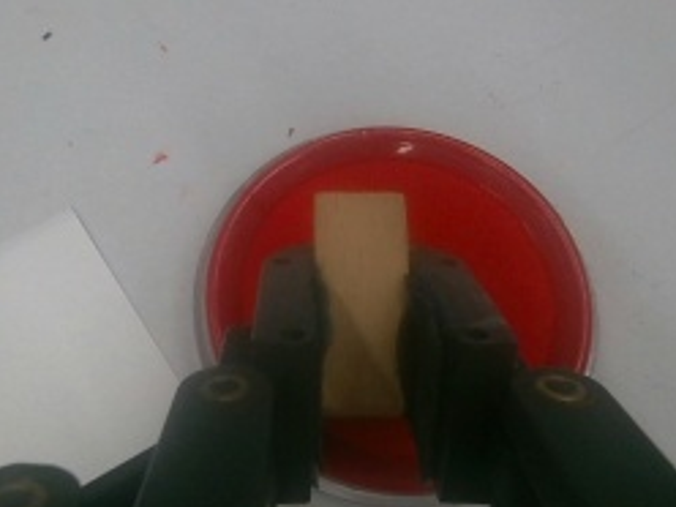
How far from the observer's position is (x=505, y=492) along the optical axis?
0.073m

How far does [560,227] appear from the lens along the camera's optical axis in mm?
124

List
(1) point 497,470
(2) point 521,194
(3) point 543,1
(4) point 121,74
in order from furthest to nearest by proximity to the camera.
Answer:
(3) point 543,1, (4) point 121,74, (2) point 521,194, (1) point 497,470

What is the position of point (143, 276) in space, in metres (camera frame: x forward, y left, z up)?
(0.130, 0.043, -0.005)

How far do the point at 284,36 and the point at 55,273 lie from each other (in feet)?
0.279

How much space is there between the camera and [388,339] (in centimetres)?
9.4

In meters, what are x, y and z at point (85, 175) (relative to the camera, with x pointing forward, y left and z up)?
(0.139, 0.060, 0.018)

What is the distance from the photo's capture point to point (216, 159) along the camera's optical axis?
0.144 m

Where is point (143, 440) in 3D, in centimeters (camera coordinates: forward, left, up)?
(11.6, 3.9, -3.8)

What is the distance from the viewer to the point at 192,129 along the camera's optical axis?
14.6 centimetres

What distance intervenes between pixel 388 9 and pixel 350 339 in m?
0.109

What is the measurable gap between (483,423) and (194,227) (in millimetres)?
84

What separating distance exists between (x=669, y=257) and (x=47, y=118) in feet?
0.503

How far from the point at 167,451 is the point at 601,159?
0.131 meters

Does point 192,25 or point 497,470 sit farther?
point 192,25

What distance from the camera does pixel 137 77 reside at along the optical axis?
152 mm

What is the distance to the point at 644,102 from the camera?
160 mm

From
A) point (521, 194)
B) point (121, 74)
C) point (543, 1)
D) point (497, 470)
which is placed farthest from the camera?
point (543, 1)

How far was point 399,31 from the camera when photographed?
0.164 metres

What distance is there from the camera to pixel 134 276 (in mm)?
130

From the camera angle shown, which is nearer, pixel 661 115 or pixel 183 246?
pixel 183 246

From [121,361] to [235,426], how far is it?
6.8cm

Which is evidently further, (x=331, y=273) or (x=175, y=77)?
(x=175, y=77)
